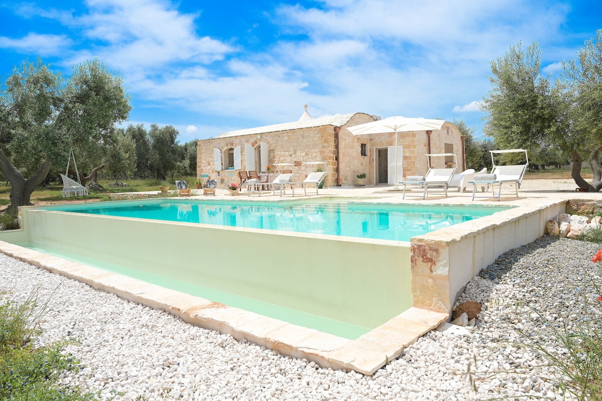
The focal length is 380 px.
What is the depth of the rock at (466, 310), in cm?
262.3
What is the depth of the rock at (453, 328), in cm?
234.0
